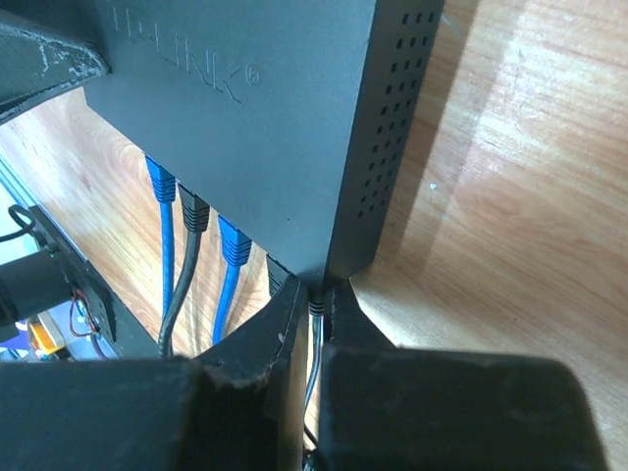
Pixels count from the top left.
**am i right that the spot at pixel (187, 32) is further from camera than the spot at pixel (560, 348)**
yes

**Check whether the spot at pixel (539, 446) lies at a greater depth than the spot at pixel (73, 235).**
no

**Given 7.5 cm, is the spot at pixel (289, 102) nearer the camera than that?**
no

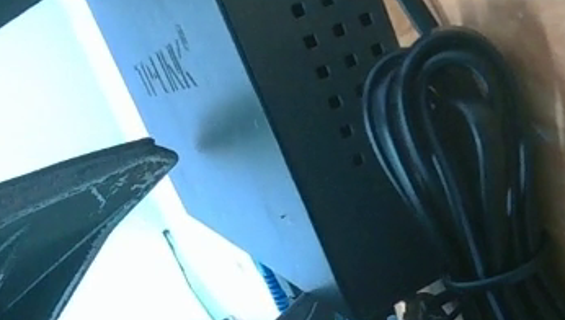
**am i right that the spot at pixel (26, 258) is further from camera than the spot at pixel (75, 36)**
no

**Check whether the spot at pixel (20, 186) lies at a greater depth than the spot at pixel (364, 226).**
yes

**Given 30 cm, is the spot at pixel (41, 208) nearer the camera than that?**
yes

